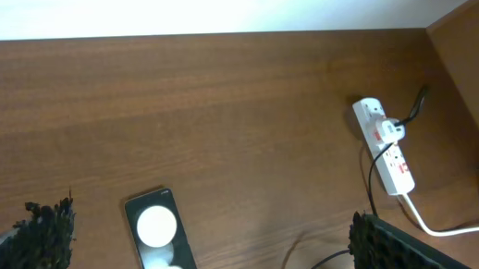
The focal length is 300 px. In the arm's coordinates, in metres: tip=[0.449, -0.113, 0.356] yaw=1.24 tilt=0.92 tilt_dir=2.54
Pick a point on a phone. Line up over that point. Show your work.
Phone: pixel (160, 240)
Where the gripper would land: (127, 247)
Error right in the picture ≈ 0.044 m
Error up in the picture ≈ 0.010 m
Picture right, in the arm's axes = (cos(yaw), sin(yaw)) = (cos(1.24), sin(1.24)) = (0.325, 0.946)
Picture up, in the arm's axes = (-sin(yaw), cos(yaw)) = (-0.946, 0.325)
Move = error right × picture right + error up × picture up = 0.044 × (0.325, 0.946) + 0.010 × (-0.946, 0.325) = (0.005, 0.045) m
Goal = tip + move = (0.449, -0.113) + (0.005, 0.045) = (0.454, -0.068) m
Length of the move = √(0.005² + 0.045²) = 0.045 m
Lined up before the move (within 0.02 m)? 0.045 ≥ 0.02, so no
